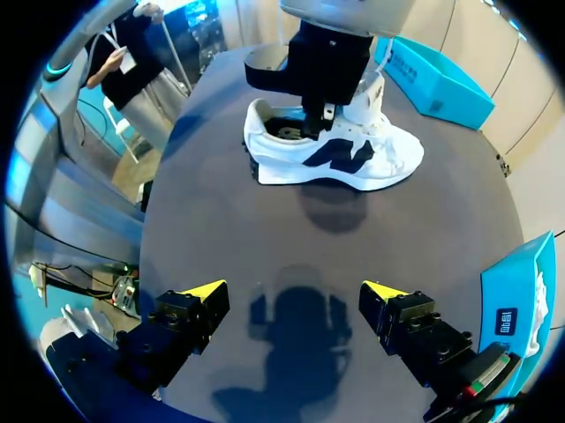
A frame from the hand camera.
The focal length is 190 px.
| camera-to-surface at (307, 218) distance (centimetres) | 27 |
| depth separation the surface at (281, 292) to the surface at (160, 171) (centimetres) | 8 |
| the surface at (268, 121)/the surface at (223, 136) farther from lens | surface at (223, 136) |
| the surface at (136, 230) depth estimate (centimetres) | 49 |
| the surface at (368, 337) camera distance (centimetres) | 20 |
| 3D dist the surface at (307, 218) to the surface at (160, 171) (centimetres) | 33 |
